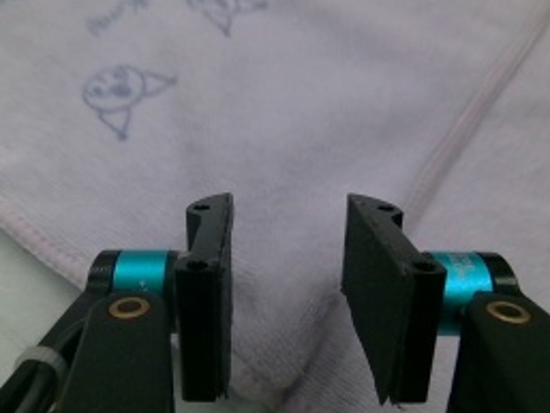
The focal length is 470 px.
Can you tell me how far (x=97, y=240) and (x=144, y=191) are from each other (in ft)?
0.066

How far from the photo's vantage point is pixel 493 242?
0.461 ft

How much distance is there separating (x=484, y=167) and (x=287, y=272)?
9.1cm

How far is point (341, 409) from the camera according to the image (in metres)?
0.098

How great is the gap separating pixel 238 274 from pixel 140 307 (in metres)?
0.045

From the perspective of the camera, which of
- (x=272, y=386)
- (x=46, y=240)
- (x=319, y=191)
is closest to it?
(x=272, y=386)

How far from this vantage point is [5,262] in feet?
0.390

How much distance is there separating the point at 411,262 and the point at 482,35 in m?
0.168

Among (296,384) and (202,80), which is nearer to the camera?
(296,384)

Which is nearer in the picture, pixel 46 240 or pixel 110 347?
pixel 110 347

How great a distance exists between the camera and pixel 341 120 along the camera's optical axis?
0.167 m

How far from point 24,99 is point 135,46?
4.5cm

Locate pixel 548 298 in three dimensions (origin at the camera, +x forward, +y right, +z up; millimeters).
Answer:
(132, 75, -25)

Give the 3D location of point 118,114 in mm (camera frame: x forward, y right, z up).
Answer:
(147, -51, 30)

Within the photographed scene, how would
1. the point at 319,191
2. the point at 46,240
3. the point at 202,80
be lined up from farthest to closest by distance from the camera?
the point at 202,80 > the point at 319,191 > the point at 46,240

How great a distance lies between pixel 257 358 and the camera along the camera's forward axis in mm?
100

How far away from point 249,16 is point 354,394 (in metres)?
0.149

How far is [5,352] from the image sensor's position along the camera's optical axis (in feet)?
0.353

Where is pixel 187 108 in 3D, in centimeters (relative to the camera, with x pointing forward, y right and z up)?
(15.7, -3.0, 3.4)

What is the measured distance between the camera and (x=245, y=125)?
15.8 cm

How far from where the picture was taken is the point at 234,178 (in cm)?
13.8

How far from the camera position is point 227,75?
0.170 metres

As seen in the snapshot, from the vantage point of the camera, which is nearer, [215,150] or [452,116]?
[215,150]
